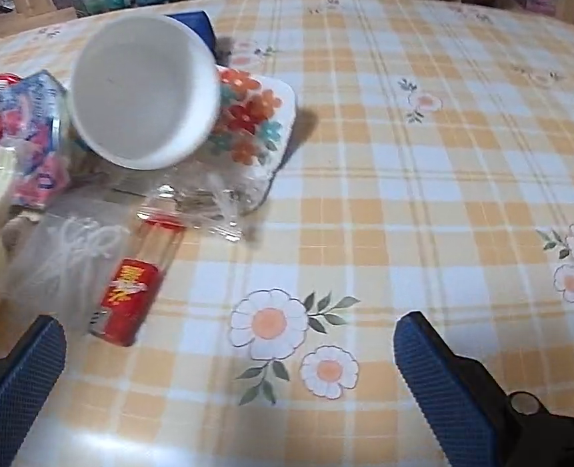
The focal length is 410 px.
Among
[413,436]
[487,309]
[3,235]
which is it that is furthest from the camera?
[3,235]

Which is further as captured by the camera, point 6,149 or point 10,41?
point 10,41

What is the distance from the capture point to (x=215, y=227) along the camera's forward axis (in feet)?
0.775

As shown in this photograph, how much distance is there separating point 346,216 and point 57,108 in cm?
17.9

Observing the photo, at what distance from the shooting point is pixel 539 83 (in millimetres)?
345

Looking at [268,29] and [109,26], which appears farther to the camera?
[268,29]

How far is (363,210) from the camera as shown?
0.244 m

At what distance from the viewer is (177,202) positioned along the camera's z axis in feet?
0.773

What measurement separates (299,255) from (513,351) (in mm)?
128

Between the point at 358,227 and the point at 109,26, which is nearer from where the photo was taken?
the point at 109,26

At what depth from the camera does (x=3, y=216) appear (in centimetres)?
19.8

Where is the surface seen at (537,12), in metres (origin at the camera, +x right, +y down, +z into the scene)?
(0.460, -0.370, 0.548)

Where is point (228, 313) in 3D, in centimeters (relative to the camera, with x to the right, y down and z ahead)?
(-2.9, 4.0, 20.3)

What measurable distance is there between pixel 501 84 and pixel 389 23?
164mm

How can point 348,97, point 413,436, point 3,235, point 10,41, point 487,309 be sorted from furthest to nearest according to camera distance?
point 10,41, point 348,97, point 3,235, point 487,309, point 413,436

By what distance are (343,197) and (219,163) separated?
0.081 m

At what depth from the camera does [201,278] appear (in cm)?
21.7

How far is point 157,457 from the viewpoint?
0.157 metres

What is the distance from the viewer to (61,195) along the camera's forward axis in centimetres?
22.6

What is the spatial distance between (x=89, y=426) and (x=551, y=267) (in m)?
0.265

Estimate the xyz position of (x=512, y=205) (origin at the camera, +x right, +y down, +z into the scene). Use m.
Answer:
(0.150, -0.016, 0.242)

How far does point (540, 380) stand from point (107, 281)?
0.234 m

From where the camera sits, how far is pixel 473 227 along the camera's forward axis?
0.233 metres
